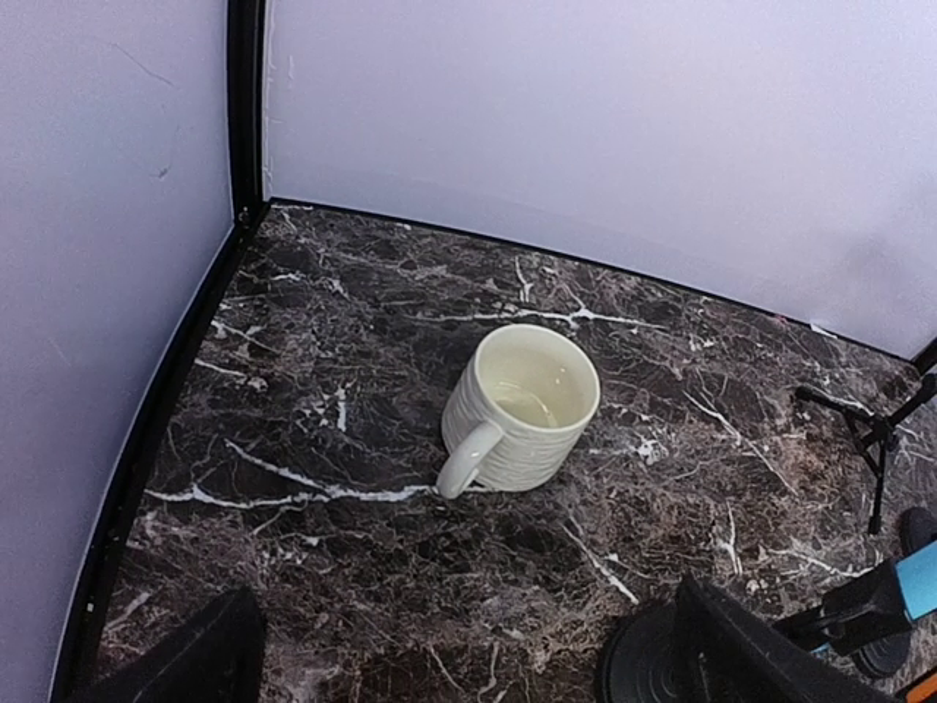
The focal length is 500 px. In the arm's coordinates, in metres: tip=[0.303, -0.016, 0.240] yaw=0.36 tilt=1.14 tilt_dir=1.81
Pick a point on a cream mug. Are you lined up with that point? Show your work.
Cream mug: pixel (521, 435)
Where the gripper would land if lowered straight down: (375, 678)
Error right in the picture ≈ 0.077 m
Error up in the picture ≈ 0.144 m
Picture right, in the arm's axes = (cos(yaw), sin(yaw)) = (cos(0.36), sin(0.36)) = (0.936, 0.352)
Picture up, in the arm's axes = (-sin(yaw), cos(yaw)) = (-0.352, 0.936)
Move = error right * picture right + error up * picture up = 0.077 * (0.936, 0.352) + 0.144 * (-0.352, 0.936) = (0.021, 0.162) m
Target = tip + move = (0.303, -0.016) + (0.021, 0.162) = (0.324, 0.146) m
Length of the move = sqrt(0.021^2 + 0.162^2) = 0.163 m
Lined up (within 0.02 m)? 0.163 >= 0.02, so no
